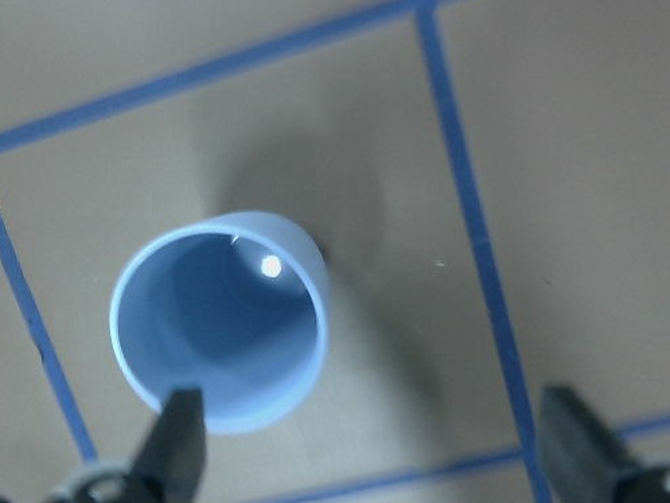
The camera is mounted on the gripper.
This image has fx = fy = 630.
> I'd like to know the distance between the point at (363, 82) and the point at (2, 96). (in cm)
18.0 centimetres
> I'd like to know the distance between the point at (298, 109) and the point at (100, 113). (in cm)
9.8 centimetres
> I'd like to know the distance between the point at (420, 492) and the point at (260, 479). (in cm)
8.8 centimetres
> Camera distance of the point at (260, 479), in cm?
34.9 centimetres
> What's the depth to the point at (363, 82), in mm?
297 millimetres
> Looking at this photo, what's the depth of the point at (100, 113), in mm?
309 millimetres
